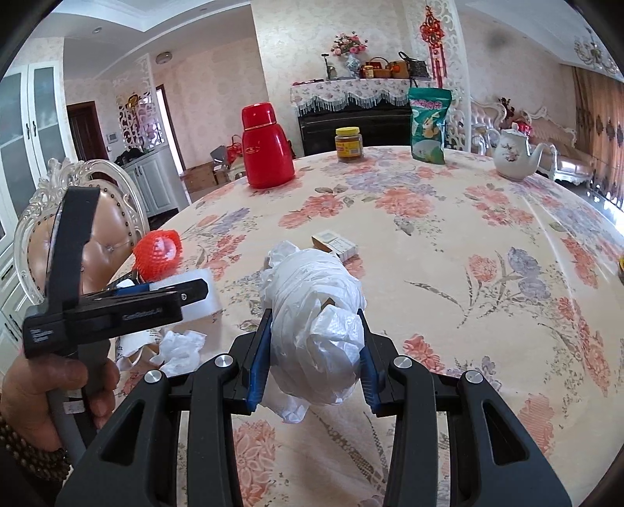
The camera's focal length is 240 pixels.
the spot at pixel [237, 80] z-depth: 9.7 ft
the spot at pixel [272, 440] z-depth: 0.5 ft
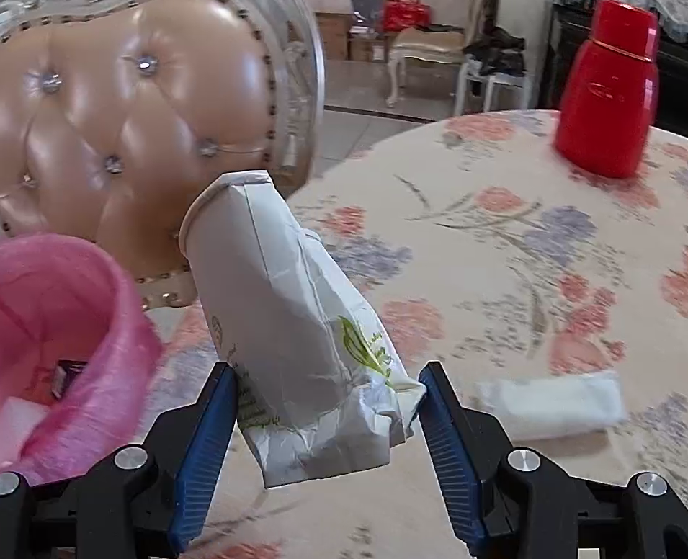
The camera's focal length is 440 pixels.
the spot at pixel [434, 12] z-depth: 10.8 ft
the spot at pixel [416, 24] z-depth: 10.6 ft
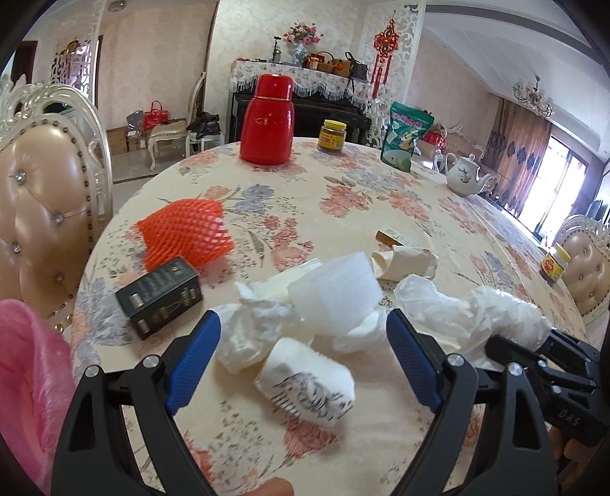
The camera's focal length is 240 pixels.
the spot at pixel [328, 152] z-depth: 2.5 ft
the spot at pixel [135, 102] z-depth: 7.7 ft
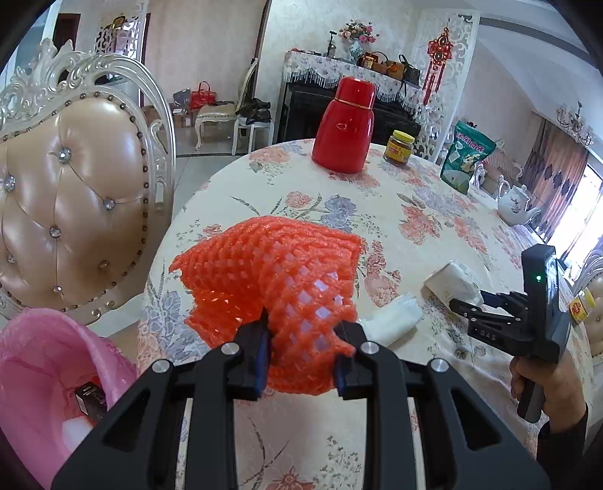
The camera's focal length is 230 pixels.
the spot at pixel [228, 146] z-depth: 8.3 ft
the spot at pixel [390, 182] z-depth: 1.9 ft
